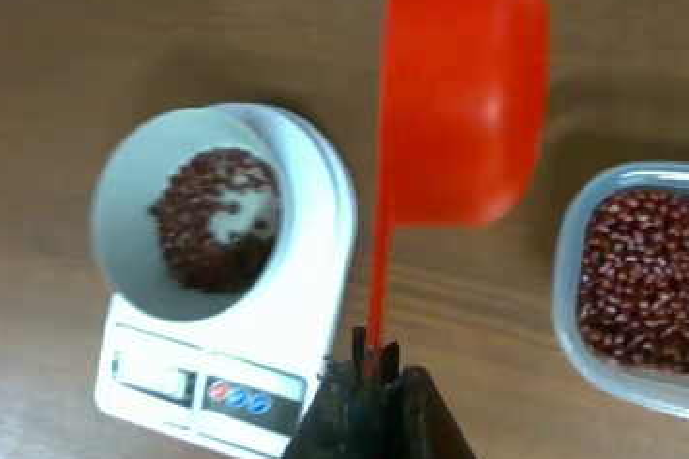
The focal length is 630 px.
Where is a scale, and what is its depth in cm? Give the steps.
Pixel: (208, 378)
Opposite edges: (176, 435), (250, 103)
Apparent size = √((250 − 176)² + (435 − 103)²) = 340 px
True size ≈ 22.2 cm
Distance from the camera = focal length × true size / apparent size = 630 × 22.2 / 340 = 41.1 cm
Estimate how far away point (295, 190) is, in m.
0.387
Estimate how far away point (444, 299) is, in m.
0.397
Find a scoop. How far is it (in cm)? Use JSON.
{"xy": [465, 51], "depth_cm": 9.7}
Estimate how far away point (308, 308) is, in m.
0.391
